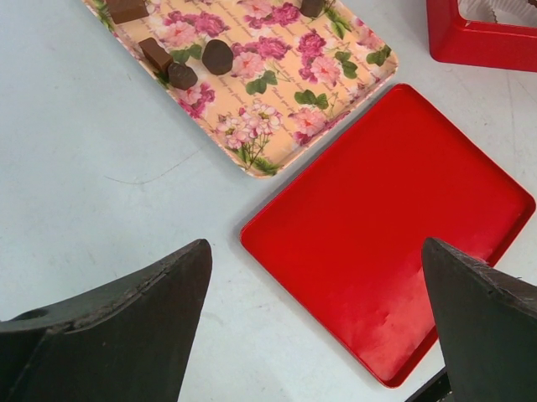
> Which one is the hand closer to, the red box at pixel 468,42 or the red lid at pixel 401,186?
red lid
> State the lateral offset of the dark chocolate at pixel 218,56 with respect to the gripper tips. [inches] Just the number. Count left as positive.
3.9
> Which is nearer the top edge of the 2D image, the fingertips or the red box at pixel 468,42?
the red box at pixel 468,42
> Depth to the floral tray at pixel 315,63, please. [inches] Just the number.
15.6
